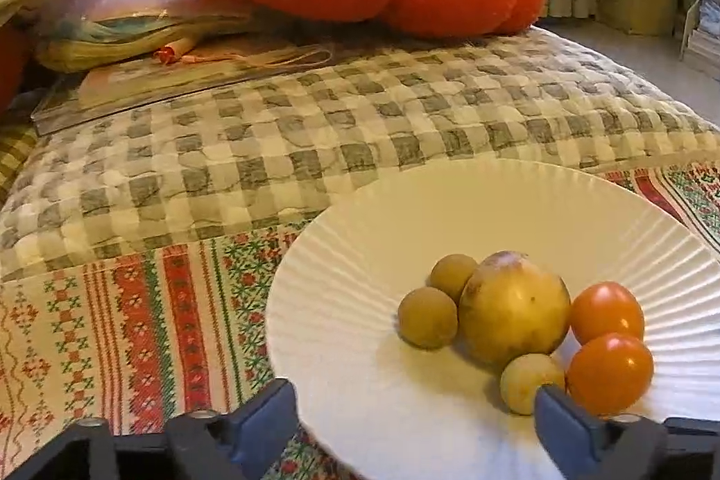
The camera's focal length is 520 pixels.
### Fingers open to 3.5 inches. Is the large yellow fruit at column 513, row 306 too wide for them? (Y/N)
N

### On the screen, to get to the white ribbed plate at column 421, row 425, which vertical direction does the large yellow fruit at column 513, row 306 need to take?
down

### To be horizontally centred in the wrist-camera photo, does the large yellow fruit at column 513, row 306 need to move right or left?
left

